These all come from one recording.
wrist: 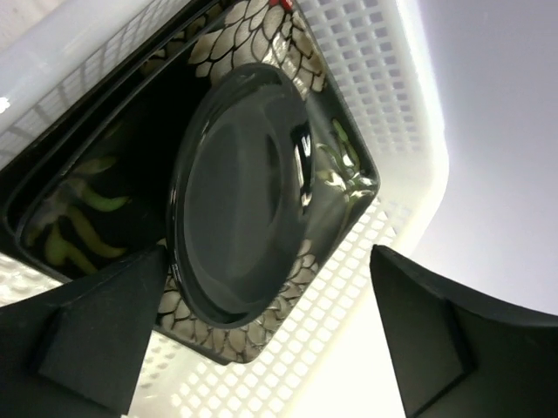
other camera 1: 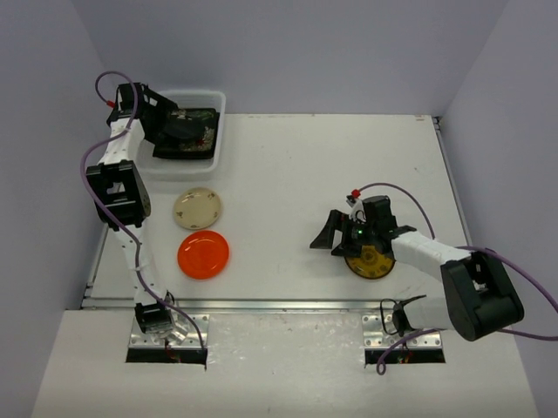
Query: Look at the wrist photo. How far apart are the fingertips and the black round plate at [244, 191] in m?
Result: Around 0.059 m.
